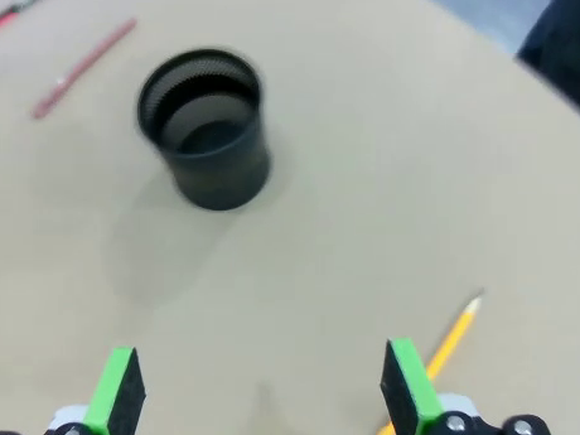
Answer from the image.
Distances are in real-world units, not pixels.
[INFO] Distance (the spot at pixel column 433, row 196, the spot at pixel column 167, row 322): 23.3 centimetres
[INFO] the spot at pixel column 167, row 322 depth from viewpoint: 33.4 centimetres
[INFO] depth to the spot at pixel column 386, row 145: 37.7 centimetres
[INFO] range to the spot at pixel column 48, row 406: 31.1 centimetres
